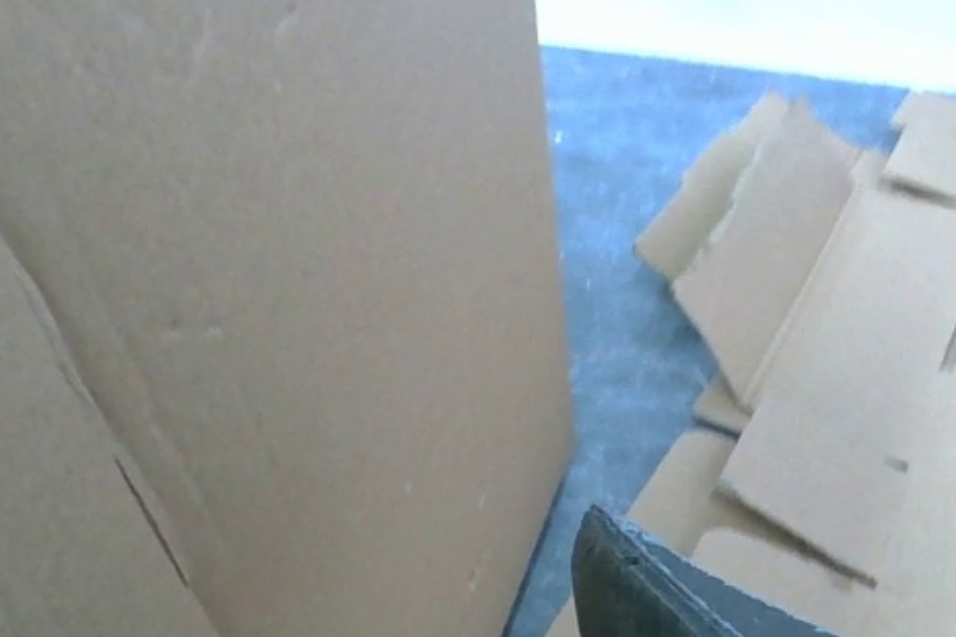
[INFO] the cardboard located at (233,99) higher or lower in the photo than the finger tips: higher
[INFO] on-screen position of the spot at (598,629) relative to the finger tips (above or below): below
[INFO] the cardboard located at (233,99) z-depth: 0.126 m
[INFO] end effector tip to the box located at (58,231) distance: 0.072 m
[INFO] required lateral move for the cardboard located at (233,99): left
